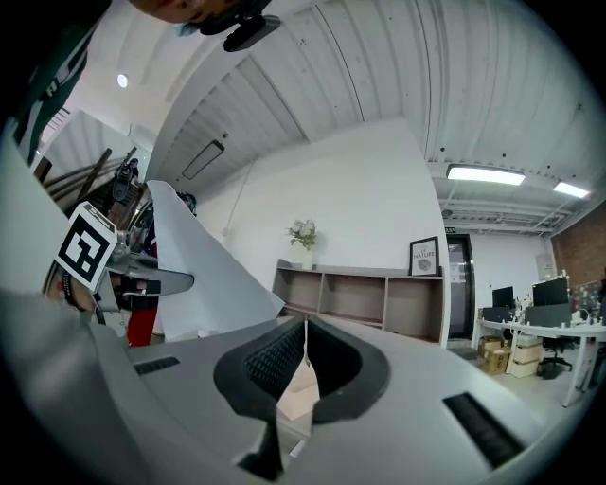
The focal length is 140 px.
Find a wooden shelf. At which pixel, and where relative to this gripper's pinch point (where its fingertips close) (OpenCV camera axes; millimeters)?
(361, 299), offset (325, 266, 636)

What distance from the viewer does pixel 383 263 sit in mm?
759

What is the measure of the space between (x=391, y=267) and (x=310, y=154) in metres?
1.402

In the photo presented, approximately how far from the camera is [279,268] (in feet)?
2.963

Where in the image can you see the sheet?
(204, 276)

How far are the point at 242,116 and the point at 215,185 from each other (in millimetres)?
1582

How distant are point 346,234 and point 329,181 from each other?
1.767ft

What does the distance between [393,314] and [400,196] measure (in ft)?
2.451

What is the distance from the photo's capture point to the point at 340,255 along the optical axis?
2.945 feet

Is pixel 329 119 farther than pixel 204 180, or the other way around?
pixel 204 180

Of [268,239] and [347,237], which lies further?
[268,239]

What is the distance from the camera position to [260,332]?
2.98 inches

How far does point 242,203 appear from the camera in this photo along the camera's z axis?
169.0 centimetres

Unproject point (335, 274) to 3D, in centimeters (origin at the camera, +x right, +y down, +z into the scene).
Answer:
(16.5, 16.5, 74.0)

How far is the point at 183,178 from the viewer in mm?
2490

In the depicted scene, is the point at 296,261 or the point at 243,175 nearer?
the point at 296,261

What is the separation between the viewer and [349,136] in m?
1.291

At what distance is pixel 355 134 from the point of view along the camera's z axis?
126.8 cm

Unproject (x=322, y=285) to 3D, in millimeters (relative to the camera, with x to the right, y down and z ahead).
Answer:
(94, 224, 733)
